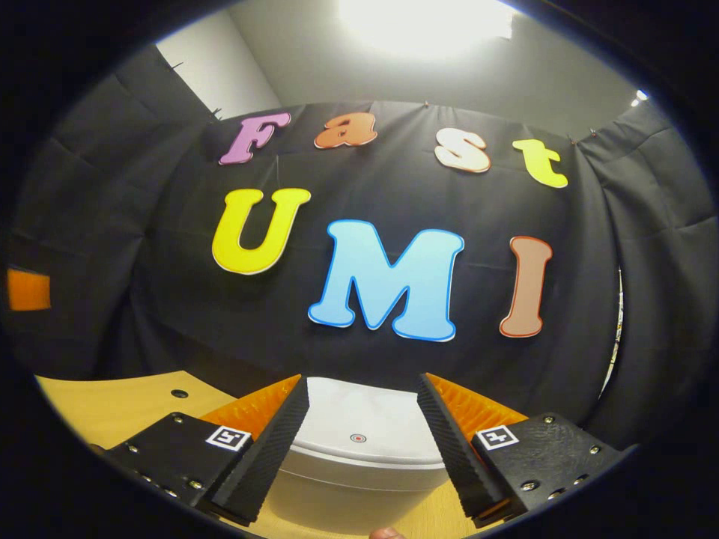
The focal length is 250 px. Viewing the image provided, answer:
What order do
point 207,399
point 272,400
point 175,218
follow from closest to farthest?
point 272,400
point 207,399
point 175,218

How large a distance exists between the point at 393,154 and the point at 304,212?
13.16 inches

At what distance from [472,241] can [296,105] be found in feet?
3.15

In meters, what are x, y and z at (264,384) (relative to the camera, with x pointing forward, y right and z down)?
(0.544, -0.262, 0.354)

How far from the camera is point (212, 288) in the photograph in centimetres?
60.8

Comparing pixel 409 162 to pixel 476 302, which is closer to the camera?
pixel 476 302

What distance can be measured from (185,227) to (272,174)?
0.38 m

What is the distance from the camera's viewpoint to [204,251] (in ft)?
2.08

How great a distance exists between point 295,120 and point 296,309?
0.82m

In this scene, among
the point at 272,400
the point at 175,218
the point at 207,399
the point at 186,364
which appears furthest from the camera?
the point at 175,218

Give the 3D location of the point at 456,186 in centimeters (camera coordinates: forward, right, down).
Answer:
(57.9, 26.4, -26.0)

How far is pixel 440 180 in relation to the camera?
0.59 m

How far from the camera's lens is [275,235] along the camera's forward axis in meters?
0.60

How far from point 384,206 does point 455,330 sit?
1.262 ft

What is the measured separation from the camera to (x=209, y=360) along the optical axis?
58.0 cm

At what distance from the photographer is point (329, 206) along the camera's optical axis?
24.13 inches

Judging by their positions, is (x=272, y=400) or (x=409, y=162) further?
(x=409, y=162)

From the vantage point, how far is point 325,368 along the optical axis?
1.721 feet

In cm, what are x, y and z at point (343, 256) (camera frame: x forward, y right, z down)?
(56.1, -3.8, -3.5)

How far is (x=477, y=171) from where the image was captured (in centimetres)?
58.5

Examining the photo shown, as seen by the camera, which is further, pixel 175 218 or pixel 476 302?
pixel 175 218

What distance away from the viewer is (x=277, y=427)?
80 mm

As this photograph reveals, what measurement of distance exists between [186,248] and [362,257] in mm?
602
